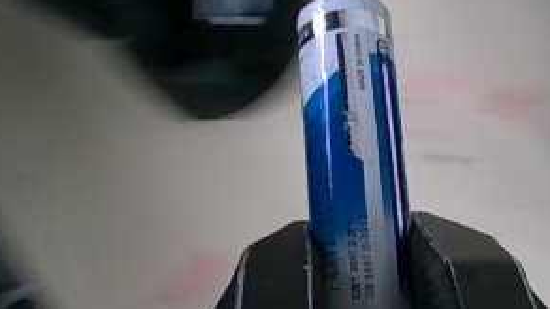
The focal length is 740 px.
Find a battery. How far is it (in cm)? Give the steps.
Pixel: (349, 166)
Opposite edges: (308, 169), (403, 162)
Span in pixels = √((403 - 308)² + (169 - 162)²) = 95 px
Actual span ≈ 1.3 cm
Depth = focal length × actual span / span in pixels = 740 × 1.3 / 95 = 10.1 cm
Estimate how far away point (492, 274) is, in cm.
7.5
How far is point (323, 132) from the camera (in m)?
0.099
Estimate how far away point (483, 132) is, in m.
0.198
